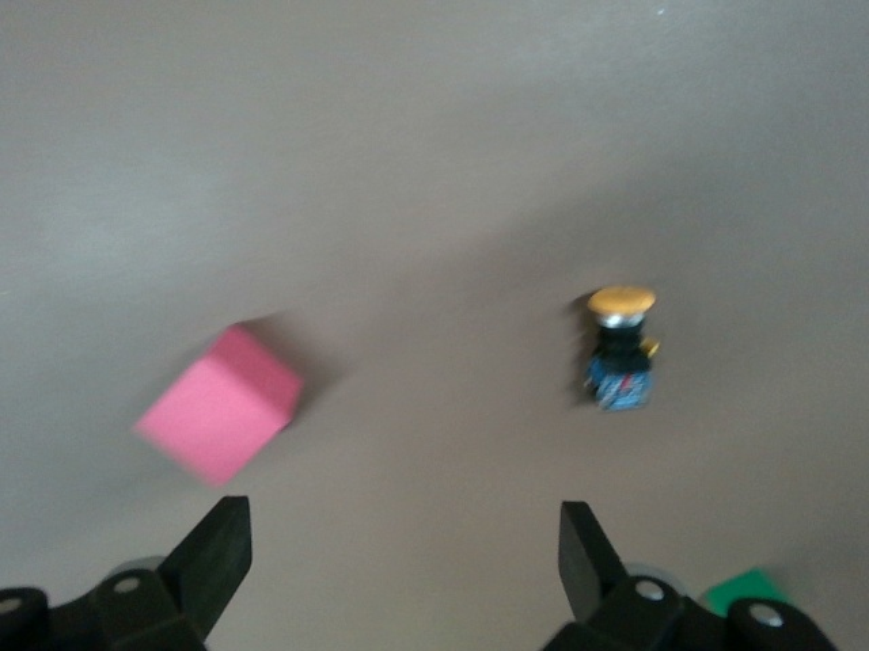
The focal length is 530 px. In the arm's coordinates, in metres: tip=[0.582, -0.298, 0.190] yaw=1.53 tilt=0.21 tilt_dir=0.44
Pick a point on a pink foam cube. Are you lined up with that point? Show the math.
Pink foam cube: pixel (220, 422)
Where the gripper would land: (394, 346)
Offset right in the picture: about -0.099 m
Offset up in the picture: about -0.023 m
Picture right, in the arm's axes = (cos(yaw), sin(yaw)) = (cos(1.53), sin(1.53)) = (0.041, 0.999)
Picture up, in the arm's axes = (-sin(yaw), cos(yaw)) = (-0.999, 0.041)
Move = offset right * picture right + offset up * picture up = -0.099 * (0.041, 0.999) + (-0.023) * (-0.999, 0.041) = (0.019, -0.100) m
New position = tip + move = (0.582, -0.298) + (0.019, -0.100) = (0.601, -0.398) m
Length of the move = sqrt(0.019^2 + (-0.100)^2) = 0.102 m
Lined up (within 0.02 m)? 0.102 >= 0.02, so no
